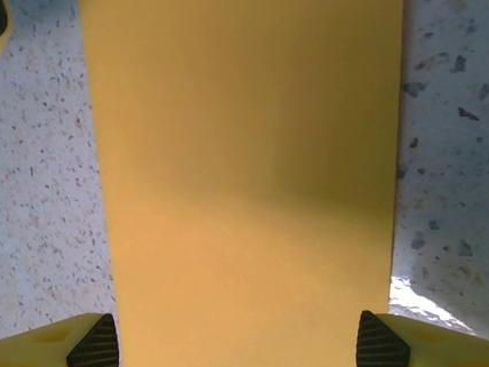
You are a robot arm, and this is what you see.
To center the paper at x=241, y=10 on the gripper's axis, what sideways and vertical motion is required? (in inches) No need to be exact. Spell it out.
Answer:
Right: zero inches, then up: two inches.
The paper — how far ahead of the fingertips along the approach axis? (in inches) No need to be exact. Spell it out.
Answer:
Two inches.
